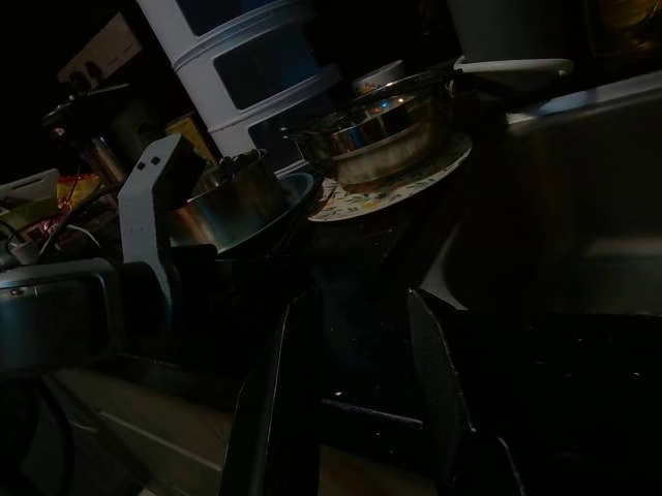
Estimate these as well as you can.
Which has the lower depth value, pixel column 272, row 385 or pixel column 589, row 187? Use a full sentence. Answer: Pixel column 272, row 385 and pixel column 589, row 187 differ in depth, and the closer of them is pixel column 272, row 385.
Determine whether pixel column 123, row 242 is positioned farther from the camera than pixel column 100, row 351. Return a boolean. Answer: True
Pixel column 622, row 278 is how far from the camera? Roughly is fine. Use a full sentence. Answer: The distance between the camera and pixel column 622, row 278 comes out to 47 centimeters.
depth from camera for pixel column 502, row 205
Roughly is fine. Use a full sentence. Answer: Pixel column 502, row 205 lies at roughly 44 centimeters from the camera.
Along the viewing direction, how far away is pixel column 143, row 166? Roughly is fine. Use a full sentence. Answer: Pixel column 143, row 166 appears at a camera distance of 29 centimeters.
